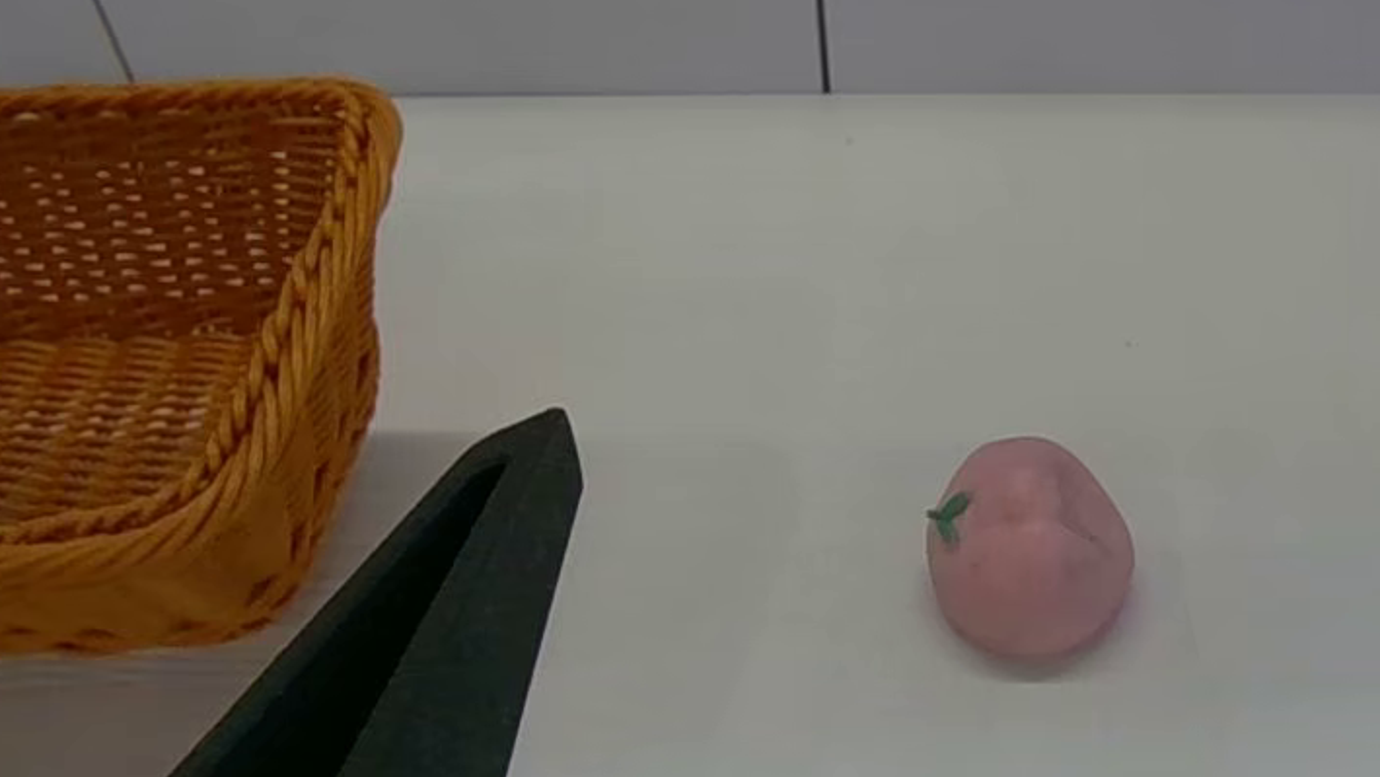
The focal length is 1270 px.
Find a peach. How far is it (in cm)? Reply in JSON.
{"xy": [1030, 546], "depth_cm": 44.0}
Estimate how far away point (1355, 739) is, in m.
0.438
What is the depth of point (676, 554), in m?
0.509
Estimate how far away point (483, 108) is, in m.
0.815
